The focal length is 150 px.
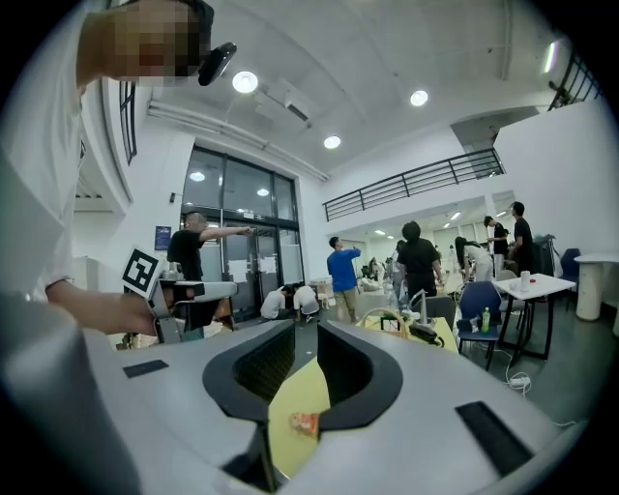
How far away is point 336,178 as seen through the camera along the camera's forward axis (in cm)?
519.0

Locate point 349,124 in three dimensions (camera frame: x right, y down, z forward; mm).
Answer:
(1278, -3758, 3529)

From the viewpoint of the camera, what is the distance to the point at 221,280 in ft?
9.580

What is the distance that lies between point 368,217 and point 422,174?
6.789ft

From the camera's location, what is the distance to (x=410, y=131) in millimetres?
3362

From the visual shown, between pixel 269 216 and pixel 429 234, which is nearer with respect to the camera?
pixel 269 216

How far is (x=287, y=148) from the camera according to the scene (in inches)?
160.73

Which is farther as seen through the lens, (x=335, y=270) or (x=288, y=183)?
(x=288, y=183)

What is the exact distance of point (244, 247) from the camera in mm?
3440

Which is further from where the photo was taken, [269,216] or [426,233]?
[426,233]

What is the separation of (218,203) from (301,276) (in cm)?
313.4

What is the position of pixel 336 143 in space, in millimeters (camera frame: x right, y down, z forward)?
(887, -3236, 3881)

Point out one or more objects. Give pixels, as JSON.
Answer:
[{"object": "table", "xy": [296, 388]}, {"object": "orange packet", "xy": [305, 423]}]

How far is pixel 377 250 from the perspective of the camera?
20.920 feet

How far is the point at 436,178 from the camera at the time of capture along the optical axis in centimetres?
310.3

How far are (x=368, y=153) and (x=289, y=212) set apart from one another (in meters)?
3.473

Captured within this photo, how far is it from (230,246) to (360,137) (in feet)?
16.614

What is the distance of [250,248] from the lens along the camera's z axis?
3.543 metres
